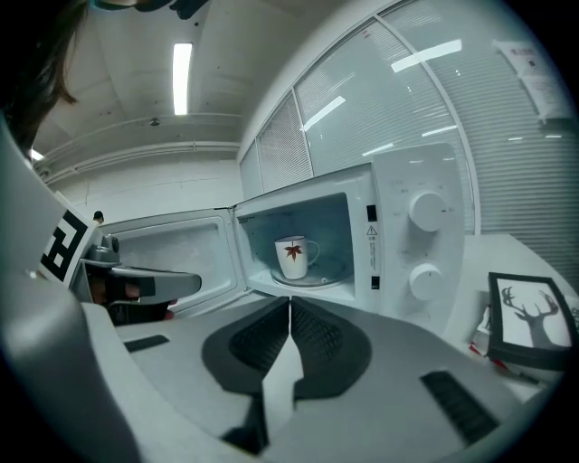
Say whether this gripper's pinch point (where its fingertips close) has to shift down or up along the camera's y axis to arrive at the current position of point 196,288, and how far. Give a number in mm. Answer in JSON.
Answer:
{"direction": "down", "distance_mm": 25}

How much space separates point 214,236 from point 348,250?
1.326 ft

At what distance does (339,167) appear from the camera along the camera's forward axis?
0.947m

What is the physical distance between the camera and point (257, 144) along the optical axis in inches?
77.73

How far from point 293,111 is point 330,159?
788 mm

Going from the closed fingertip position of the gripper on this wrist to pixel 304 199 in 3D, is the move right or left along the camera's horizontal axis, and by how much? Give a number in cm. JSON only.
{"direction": "right", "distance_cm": 3.2}

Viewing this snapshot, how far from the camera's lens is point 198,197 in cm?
253.3

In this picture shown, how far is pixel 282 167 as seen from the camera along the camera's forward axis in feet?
5.075

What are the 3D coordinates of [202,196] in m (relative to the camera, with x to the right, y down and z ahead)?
(-1.848, -0.693, 2.568)

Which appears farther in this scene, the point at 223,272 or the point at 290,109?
the point at 290,109

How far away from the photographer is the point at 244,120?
2171 mm

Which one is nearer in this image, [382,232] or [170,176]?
[382,232]

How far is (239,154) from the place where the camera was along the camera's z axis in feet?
8.670

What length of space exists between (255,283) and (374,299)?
28.4 cm

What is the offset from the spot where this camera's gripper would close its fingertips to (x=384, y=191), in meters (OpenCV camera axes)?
(0.113, -0.096, 0.026)

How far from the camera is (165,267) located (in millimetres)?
230

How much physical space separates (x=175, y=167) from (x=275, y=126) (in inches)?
92.84

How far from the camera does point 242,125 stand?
2254 millimetres

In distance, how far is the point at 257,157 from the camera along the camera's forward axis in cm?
203.4

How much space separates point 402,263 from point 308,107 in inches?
59.16

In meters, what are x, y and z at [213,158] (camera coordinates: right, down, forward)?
(-1.727, -1.619, 2.691)

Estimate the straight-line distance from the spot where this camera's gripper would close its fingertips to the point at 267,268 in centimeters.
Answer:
32.7

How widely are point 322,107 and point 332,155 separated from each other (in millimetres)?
463

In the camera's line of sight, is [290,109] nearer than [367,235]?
No

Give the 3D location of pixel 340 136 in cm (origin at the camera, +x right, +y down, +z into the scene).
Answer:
(38.0, -69.6, 86.9)

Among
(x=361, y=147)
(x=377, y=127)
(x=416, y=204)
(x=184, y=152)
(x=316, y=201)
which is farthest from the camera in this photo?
(x=184, y=152)

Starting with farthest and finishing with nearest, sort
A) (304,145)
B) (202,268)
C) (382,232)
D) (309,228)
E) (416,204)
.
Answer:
(304,145), (309,228), (202,268), (382,232), (416,204)
